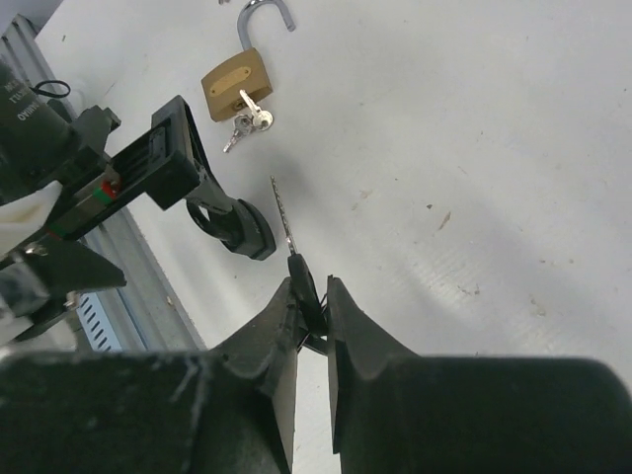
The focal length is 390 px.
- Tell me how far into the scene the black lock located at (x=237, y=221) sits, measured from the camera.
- 30.5 centimeters
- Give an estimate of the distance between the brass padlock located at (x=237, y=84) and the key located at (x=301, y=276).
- 29.9 centimeters
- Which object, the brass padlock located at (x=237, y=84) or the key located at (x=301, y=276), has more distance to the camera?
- the brass padlock
